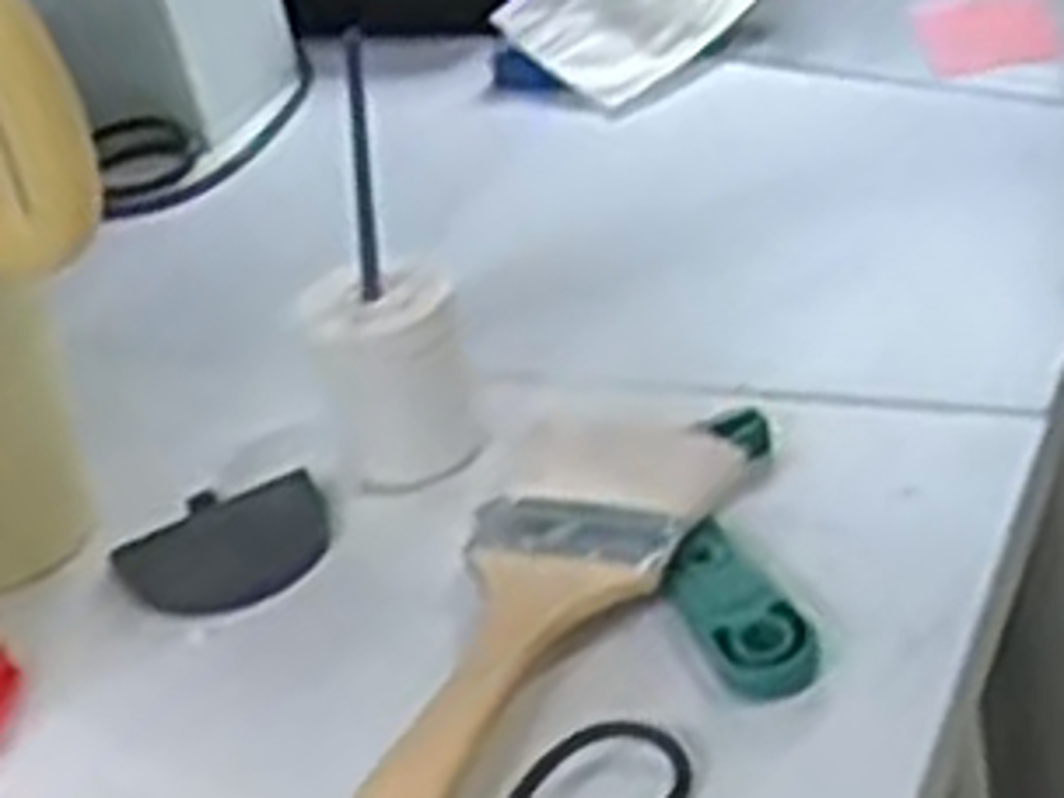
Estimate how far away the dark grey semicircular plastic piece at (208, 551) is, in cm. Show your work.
Opposite edges: (116, 579), (330, 509)
Physical size ≈ 7.7 cm
Size in the image = sqrt((330 - 116)^2 + (579 - 509)^2) = 225 px
Focal length ≈ 2080 px
Distance = focal length * physical size / size in the image = 2080 * 7.7 / 225 = 71.2 cm
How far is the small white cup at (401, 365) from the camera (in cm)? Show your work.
Opposite edges: (348, 269), (406, 491)
Physical size ≈ 7.9 cm
Size in the image = sqrt((406 - 348)^2 + (491 - 269)^2) = 229 px
Distance = focal length * physical size / size in the image = 2080 * 7.9 / 229 = 71.8 cm
